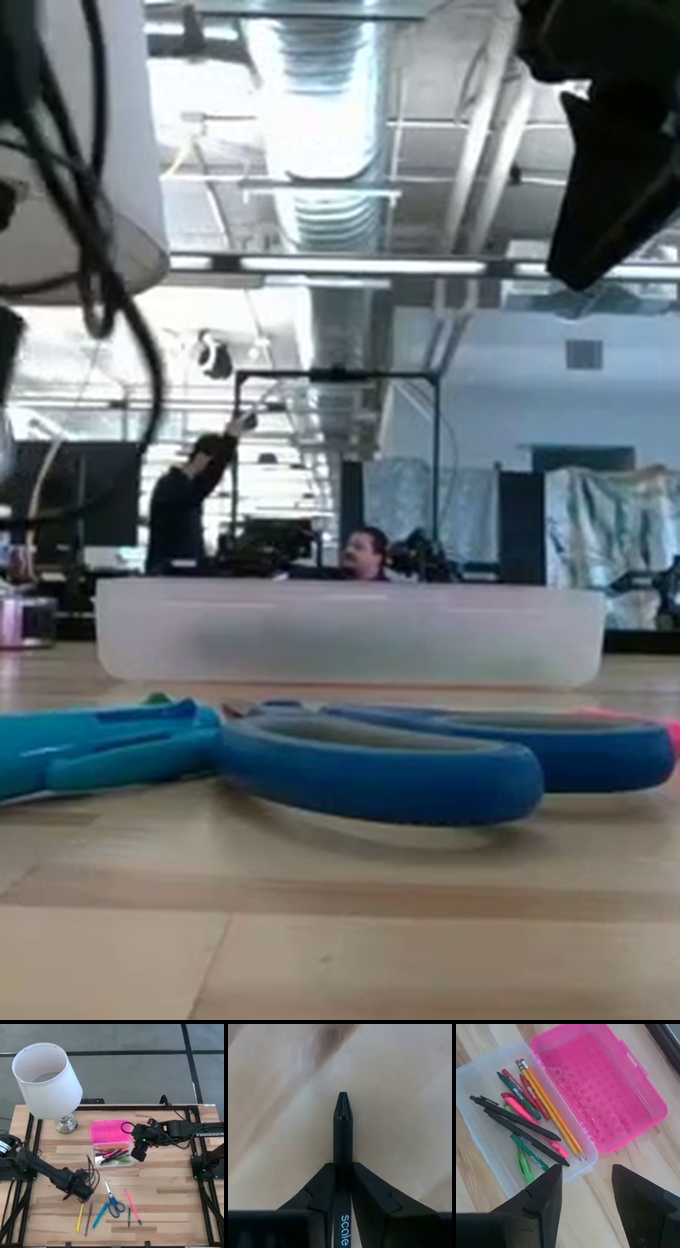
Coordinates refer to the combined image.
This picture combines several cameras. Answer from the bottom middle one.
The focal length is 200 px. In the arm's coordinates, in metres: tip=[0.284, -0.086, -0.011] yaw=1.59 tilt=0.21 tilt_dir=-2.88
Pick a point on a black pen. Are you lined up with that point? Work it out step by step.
Black pen: pixel (342, 1117)
Where the gripper would land: (344, 1172)
Gap right in the image ≈ -0.001 m
Gap up in the image ≈ 0.030 m
Image right, in the arm's axes = (cos(yaw), sin(yaw)) = (cos(1.59), sin(1.59)) = (-0.019, 1.000)
Image up, in the arm's axes = (-sin(yaw), cos(yaw)) = (-1.000, -0.019)
Move = gap right · image right + gap up · image up = -0.001 · (-0.019, 1.000) + 0.030 · (-1.000, -0.019) = (-0.030, -0.002) m
Target = tip + move = (0.284, -0.086) + (-0.030, -0.002) = (0.254, -0.088) m
Distance to move = √((-0.030)² + (-0.002)²) = 0.030 m
Lined up (within 0.02 m)? 0.030 ≥ 0.02, so no
